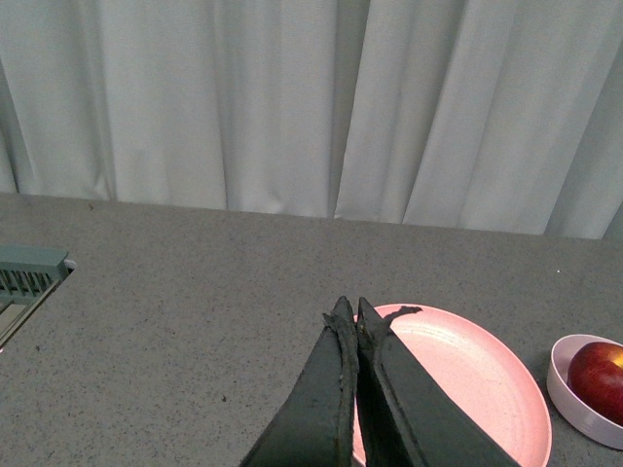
The spot at pixel [555, 113] sits 24 inches from the camera.
The range from the camera to the spot at pixel [503, 143] is 25 inches.
The depth of the spot at pixel [306, 51] is 23 inches.
Comparing the spot at pixel [316, 37] with the spot at pixel [491, 168], the nearer to the camera is the spot at pixel [316, 37].
The camera sees the spot at pixel [201, 125] at a depth of 25 inches.
